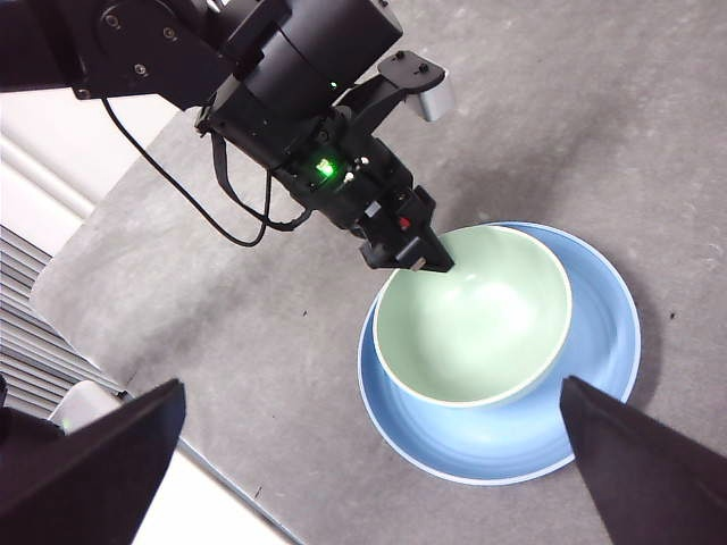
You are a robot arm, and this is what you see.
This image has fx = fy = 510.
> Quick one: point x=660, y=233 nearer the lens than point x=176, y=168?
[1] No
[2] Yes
2
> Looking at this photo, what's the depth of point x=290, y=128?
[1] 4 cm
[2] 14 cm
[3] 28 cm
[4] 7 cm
3
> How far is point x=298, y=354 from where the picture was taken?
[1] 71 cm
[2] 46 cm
2
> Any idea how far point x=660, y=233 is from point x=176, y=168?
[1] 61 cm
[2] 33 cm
1
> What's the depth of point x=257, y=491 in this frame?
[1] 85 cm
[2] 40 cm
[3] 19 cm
2
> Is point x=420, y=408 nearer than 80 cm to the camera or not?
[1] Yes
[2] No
1
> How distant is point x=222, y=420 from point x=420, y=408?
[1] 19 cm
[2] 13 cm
1
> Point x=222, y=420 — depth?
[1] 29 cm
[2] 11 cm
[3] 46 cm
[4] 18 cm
3
